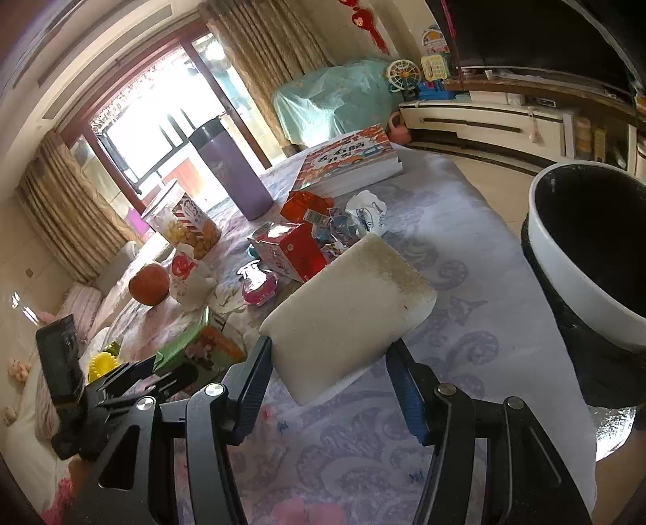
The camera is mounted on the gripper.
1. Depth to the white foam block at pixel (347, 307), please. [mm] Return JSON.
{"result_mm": 112}
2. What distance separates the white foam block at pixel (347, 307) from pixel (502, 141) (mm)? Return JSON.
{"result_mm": 1332}
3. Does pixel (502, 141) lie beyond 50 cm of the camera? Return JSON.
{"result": true}
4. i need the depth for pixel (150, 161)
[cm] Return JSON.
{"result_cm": 239.7}
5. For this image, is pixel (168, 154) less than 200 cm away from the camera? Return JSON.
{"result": false}
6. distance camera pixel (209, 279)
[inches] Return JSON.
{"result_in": 11.5}
